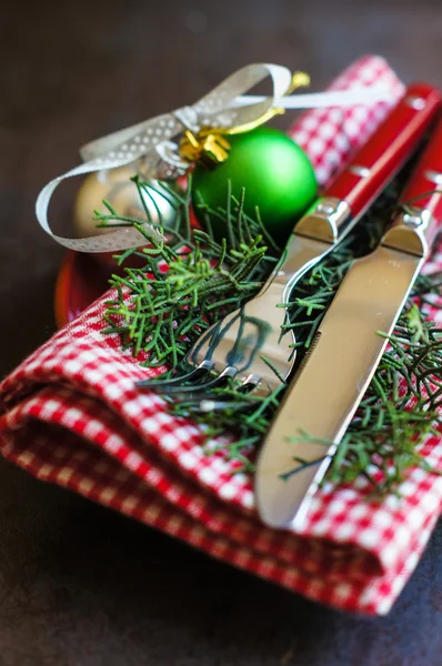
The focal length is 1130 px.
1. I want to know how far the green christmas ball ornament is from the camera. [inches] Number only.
19.4
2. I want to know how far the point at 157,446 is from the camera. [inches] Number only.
15.7
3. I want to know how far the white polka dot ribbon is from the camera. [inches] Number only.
20.7
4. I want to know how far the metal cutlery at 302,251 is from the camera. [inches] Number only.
18.6
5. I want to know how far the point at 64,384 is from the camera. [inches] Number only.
16.3
